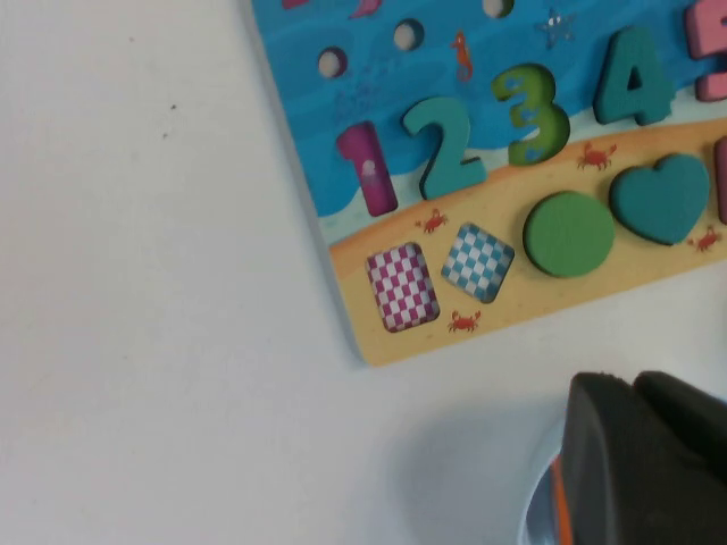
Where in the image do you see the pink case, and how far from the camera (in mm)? I'd need a view that shows the pink case, and this one doesn't.
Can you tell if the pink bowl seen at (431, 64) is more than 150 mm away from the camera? I can't tell, because I don't see any pink bowl.
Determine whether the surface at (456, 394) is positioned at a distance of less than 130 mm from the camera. No.
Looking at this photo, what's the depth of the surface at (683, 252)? The camera is 275 mm from the surface at (683, 252).
